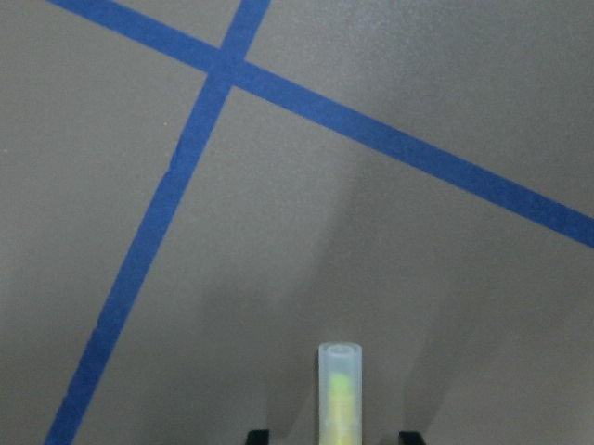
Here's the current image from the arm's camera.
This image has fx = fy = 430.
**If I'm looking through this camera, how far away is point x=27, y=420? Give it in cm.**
The estimated depth of point x=27, y=420 from the camera is 17 cm.

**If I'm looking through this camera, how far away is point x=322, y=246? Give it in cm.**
The estimated depth of point x=322, y=246 from the camera is 16 cm.

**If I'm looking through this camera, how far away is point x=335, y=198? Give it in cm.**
The estimated depth of point x=335, y=198 from the camera is 16 cm.

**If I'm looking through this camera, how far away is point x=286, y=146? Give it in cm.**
The estimated depth of point x=286, y=146 from the camera is 16 cm.

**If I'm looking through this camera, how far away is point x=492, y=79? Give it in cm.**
The estimated depth of point x=492, y=79 from the camera is 16 cm.

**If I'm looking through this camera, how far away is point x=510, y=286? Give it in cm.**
The estimated depth of point x=510, y=286 from the camera is 16 cm.

